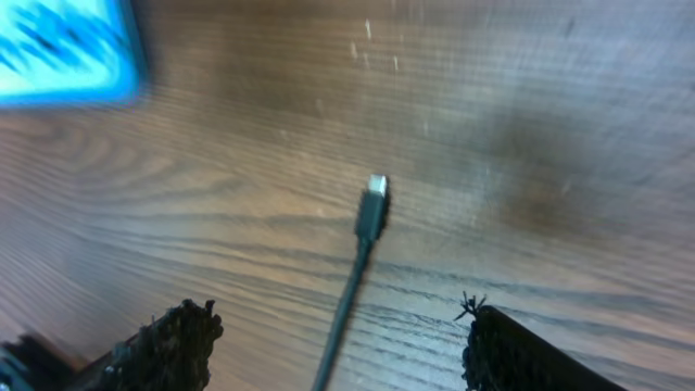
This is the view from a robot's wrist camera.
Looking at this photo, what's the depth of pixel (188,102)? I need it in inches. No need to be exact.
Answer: Its depth is about 8 inches.
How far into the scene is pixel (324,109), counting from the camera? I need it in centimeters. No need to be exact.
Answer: Somewhere near 16 centimeters.
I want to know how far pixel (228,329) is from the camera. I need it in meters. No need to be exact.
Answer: 0.21 meters, roughly.
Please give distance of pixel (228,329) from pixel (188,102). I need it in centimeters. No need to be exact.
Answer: Estimated: 13 centimeters.
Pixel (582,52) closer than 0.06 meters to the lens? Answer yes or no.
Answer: no
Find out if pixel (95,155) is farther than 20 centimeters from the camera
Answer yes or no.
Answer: yes
